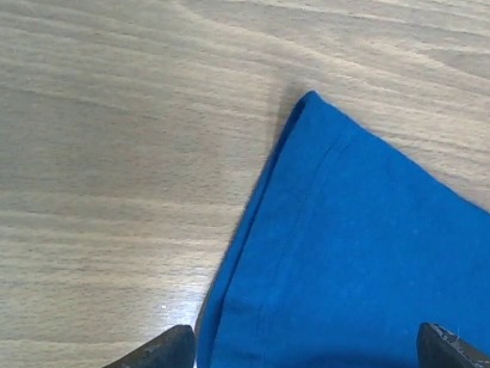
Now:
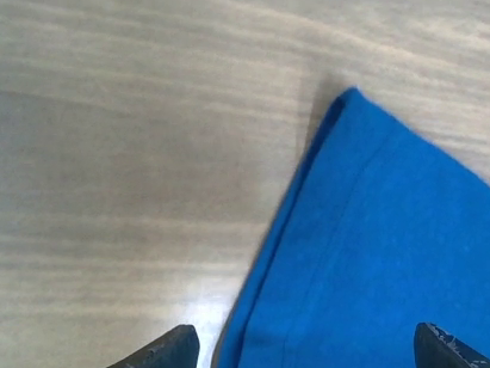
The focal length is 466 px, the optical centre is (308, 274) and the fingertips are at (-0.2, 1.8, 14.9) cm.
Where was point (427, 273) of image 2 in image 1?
[382, 252]
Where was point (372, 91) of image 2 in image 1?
[329, 95]
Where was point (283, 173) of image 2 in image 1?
[255, 163]
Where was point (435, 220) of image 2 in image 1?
[388, 206]
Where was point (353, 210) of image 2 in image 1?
[315, 195]
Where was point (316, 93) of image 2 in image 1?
[282, 97]
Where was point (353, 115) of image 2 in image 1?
[312, 114]
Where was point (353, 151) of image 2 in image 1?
[313, 144]
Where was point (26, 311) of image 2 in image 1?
[33, 279]
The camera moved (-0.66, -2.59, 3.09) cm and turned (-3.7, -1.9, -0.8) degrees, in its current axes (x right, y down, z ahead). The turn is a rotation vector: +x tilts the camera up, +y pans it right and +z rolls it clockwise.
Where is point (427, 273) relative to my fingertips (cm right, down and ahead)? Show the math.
Same point in image 1: (382, 252)
Lens distortion: small
Corrected for the turn = (382, 252) rotated by (3.7, 1.9, 0.8) degrees = (399, 223)
Disparity in y = 223 - 273 = -50 px
Pixels from centre = 223 - 274 = -51 px
Depth = (focal length × move down - pixels from centre × move ahead) / disparity = (466 × (-2.59) - (-51) × 3.09) / (-50) = (-1206.94 - (-157.59)) / (-50) = -1049.35 / (-50) = 21.0 cm
Right of the camera = (x - centre x) × depth / focal length = (427 - 308) × 21.0 / 466 = 5.4 cm
Down from the camera = (y - centre y) × depth / focal length = (273 - 274) × 21.0 / 466 = 0.0 cm
From the fingertips = (right, down, depth) - fingertips = (5.4, 0.0, 21.0) - (-0.2, 1.8, 14.9) = (5.6, -1.8, 6.1) cm
Is that point where the fingertips would close? no
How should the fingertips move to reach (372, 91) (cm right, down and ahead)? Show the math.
Same point in image 1: (329, 95)
Lens distortion: small
Corrected for the turn = (329, 95) rotated by (3.7, 1.9, 0.8) degrees = (348, 60)
Disparity in y = 60 - 91 = -31 px
Pixels from centre = 60 - 274 = -214 px
Depth = (focal length × move down - pixels from centre × move ahead) / disparity = (466 × (-2.59) - (-214) × 3.09) / (-31) = (-1206.94 - (-661.26)) / (-31) = -545.68 / (-31) = 17.6 cm
Right of the camera = (x - centre x) × depth / focal length = (372 - 308) × 17.6 / 466 = 2.4 cm
Down from the camera = (y - centre y) × depth / focal length = (91 - 274) × 17.6 / 466 = -6.9 cm
From the fingertips = (right, down, depth) - fingertips = (2.4, -6.9, 17.6) - (-0.2, 1.8, 14.9) = (2.6, -8.7, 2.7) cm
Is that point where the fingertips would close? no
